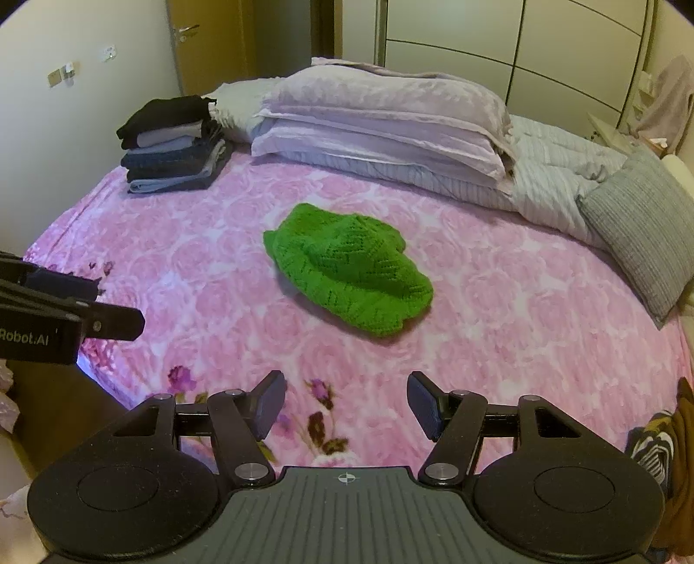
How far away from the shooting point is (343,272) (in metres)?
0.546

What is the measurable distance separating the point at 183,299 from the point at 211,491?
0.607m

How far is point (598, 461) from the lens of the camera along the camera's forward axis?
50 mm

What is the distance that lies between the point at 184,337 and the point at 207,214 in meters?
0.375

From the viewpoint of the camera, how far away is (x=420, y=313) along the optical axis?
1.890 ft

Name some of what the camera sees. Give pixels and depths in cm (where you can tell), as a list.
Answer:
- grey cushion (646,242)
- green knitted garment (349,269): 53.9 cm
- pink rose-patterned bedspread (195,269): 63.0 cm

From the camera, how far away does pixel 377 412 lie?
0.452 m

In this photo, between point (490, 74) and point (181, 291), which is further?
point (490, 74)

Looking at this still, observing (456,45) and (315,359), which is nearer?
(315,359)

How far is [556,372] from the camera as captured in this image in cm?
48.6

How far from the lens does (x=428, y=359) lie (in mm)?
513

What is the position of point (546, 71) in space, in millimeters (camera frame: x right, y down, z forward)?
(1189, -1383, 1306)

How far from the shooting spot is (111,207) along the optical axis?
0.777 m

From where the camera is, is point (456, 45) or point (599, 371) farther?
point (456, 45)

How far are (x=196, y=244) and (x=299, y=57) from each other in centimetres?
304.1

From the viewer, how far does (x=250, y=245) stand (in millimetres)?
683

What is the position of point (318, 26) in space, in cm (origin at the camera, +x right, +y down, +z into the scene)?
(-29.7, -270.7, 233.0)

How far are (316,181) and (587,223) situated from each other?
0.747 metres
